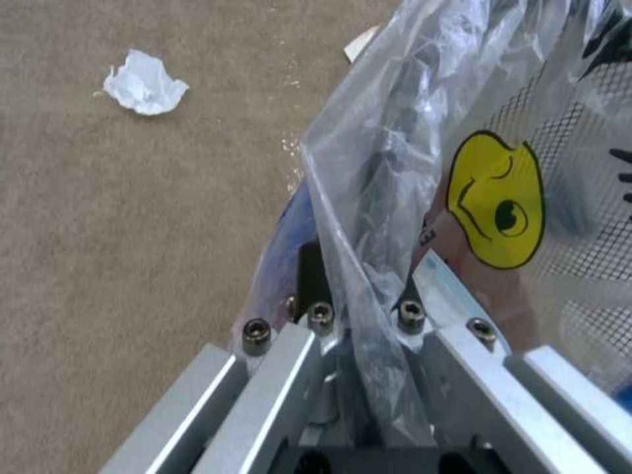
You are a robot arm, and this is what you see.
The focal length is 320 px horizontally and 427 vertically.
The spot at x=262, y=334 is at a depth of 0.09 meters.
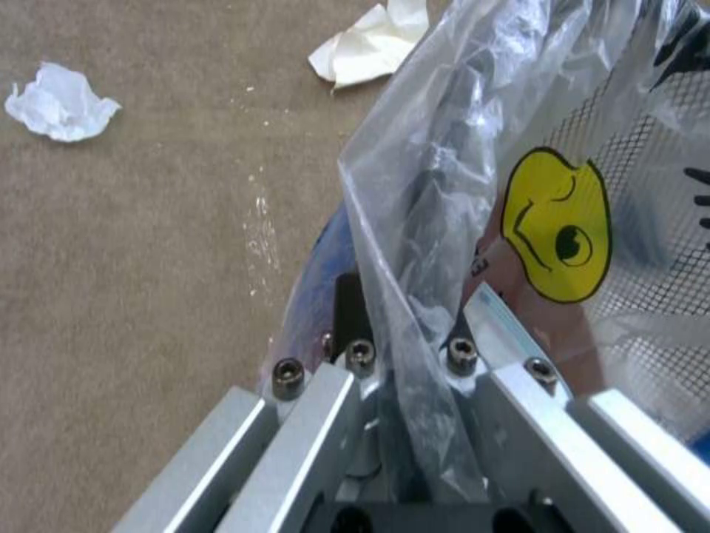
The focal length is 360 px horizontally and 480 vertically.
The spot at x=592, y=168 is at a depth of 0.17 meters.
